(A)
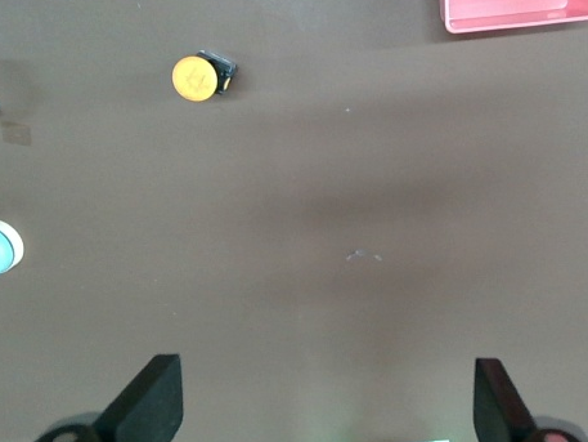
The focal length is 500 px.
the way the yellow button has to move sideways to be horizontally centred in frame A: right.
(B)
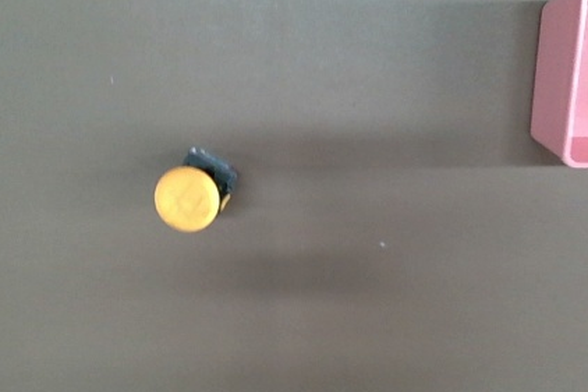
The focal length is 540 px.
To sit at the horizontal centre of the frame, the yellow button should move right.
